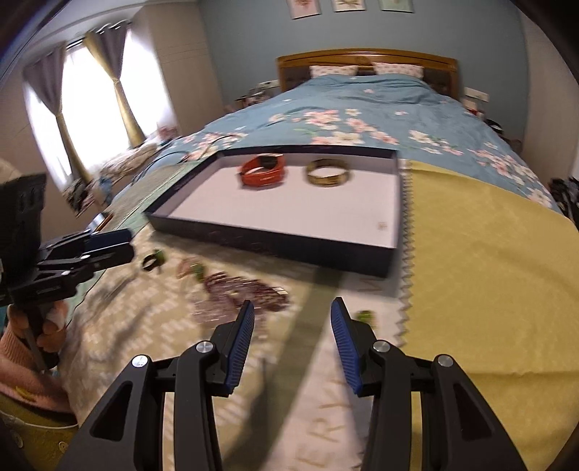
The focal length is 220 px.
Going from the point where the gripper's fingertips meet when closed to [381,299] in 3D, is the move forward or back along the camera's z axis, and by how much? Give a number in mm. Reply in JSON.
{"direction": "forward", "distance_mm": 19}

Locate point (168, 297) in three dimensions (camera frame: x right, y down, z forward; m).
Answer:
(-0.114, 0.044, 0.183)

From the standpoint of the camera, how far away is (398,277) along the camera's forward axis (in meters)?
0.157

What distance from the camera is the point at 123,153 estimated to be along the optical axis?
1757mm

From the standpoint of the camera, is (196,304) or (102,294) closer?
(196,304)

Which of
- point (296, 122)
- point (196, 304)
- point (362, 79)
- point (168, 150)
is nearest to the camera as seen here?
point (196, 304)

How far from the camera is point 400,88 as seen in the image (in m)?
1.186

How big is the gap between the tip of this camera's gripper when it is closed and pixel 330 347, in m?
0.035

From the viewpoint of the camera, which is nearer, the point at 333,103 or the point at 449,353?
the point at 449,353

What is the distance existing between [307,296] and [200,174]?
11.31 inches

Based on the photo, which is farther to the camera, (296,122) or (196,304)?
(296,122)

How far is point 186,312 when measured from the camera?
0.169 metres

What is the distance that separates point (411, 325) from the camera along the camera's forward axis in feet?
0.423

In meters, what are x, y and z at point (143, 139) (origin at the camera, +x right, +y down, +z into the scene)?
(-1.692, -1.274, 1.899)

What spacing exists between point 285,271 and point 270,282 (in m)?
0.015

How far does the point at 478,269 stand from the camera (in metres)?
0.141

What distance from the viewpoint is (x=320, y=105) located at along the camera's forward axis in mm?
803

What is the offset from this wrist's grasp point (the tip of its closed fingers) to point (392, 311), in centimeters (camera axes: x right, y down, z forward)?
(7.0, 0.5, 1.1)

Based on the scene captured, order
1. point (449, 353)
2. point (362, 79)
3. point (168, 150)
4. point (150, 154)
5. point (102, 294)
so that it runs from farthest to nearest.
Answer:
point (150, 154), point (362, 79), point (168, 150), point (102, 294), point (449, 353)

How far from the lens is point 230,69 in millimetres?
2027

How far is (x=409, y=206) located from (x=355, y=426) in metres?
0.210

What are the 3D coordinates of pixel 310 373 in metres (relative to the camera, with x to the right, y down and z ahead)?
(0.012, 0.075, 0.122)

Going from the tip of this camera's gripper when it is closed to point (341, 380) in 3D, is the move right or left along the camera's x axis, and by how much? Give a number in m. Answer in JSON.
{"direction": "right", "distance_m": 0.029}

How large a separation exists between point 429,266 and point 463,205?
0.380 ft

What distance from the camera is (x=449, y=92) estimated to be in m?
1.200

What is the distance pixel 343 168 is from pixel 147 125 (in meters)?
2.776

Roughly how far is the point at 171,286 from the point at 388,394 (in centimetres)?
20.2
